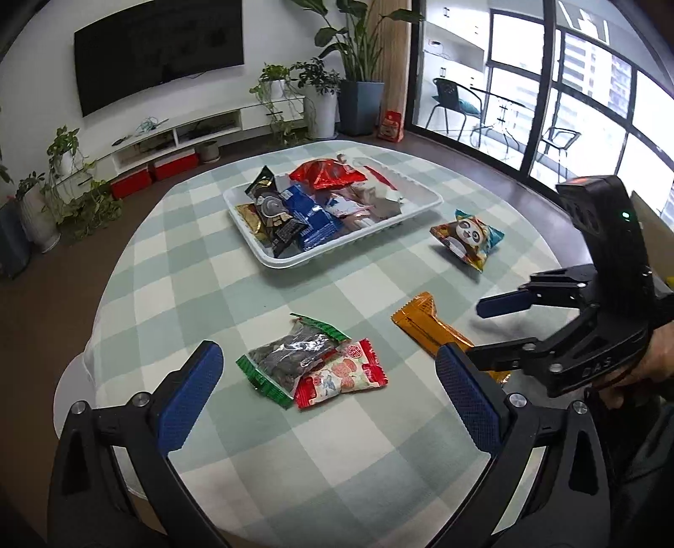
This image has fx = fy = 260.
[request] Tell me if the surface at <454, 362> is nearer to the camera than 3 inches. True or false?
[reply] False
[request] Is the surface at <449, 151> further back in the scene than the surface at <401, 272>? True or false?
[reply] True
[request] As seen in the photo, which lies farther from the camera: the surface at <341, 90> or the surface at <149, 416>?
[reply] surface at <341, 90>
[request] Please tell me the depth of the surface at <331, 427> as seen from the camera. Give it in inches. Just the number.
[reply] 6.9
[request] Give the depth of the surface at <415, 307> relative to the camera. Give it in inches. Just the number.
[reply] 9.4
[request] distance the surface at <415, 307> and the surface at <341, 90>
Give it in inches. Just the number.
[reply] 90.1
